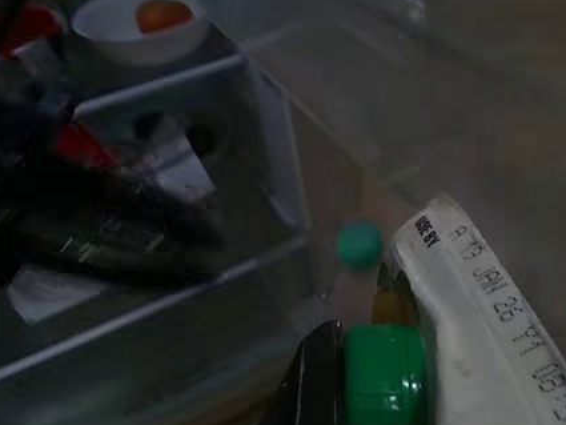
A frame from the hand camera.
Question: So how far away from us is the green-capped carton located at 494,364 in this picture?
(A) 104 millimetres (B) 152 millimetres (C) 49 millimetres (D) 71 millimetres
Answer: (D)

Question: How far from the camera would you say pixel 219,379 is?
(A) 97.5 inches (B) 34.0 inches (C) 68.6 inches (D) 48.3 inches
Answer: (B)

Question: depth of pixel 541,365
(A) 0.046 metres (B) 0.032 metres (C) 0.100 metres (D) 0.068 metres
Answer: (D)

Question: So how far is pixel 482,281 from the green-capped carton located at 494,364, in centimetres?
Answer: 1.5 centimetres

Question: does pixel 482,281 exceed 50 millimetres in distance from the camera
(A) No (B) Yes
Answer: (B)

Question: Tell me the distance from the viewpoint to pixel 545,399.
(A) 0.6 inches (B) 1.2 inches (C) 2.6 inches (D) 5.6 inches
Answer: (C)

